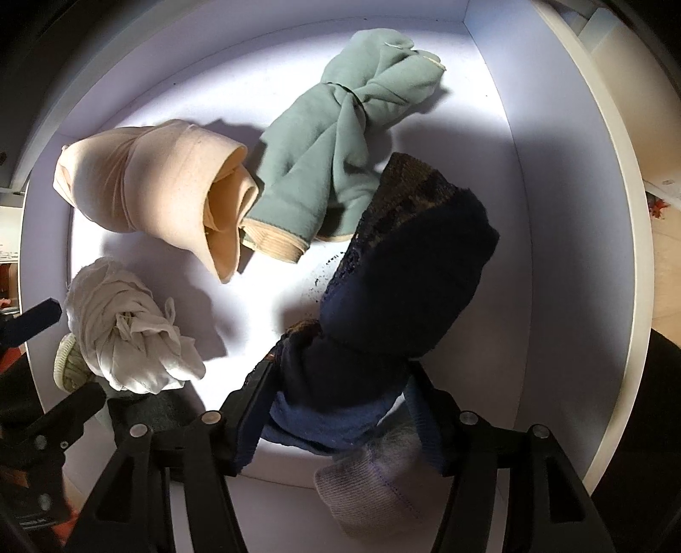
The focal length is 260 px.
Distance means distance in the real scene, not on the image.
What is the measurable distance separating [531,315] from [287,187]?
15.0cm

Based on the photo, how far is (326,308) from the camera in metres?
0.111

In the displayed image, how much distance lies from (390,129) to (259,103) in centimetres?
9.1

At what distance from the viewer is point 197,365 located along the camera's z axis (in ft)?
0.441

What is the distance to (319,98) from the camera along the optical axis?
0.325 ft

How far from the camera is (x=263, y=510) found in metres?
0.119

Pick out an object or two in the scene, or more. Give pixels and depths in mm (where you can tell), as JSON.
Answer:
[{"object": "grey sock", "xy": [375, 485], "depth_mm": 112}, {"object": "white drawer", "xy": [575, 213]}, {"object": "beige roll", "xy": [158, 200], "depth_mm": 96}, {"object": "sage green knotted roll", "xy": [341, 141], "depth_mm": 99}]

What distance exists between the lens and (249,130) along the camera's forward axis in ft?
0.457

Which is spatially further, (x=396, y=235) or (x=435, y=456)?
(x=396, y=235)

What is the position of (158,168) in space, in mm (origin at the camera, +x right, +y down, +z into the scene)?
(-87, -62, 92)

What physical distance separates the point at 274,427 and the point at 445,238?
0.115 meters

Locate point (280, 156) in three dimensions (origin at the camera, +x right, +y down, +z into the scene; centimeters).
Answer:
(-2.6, -6.2, 10.2)

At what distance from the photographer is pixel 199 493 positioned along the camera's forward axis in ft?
0.139

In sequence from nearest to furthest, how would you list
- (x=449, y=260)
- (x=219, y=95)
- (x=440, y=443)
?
(x=440, y=443), (x=449, y=260), (x=219, y=95)

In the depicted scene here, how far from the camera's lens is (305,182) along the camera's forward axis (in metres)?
0.101

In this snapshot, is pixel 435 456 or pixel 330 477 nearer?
pixel 435 456

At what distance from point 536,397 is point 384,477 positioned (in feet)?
0.326

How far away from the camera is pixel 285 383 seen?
109 millimetres
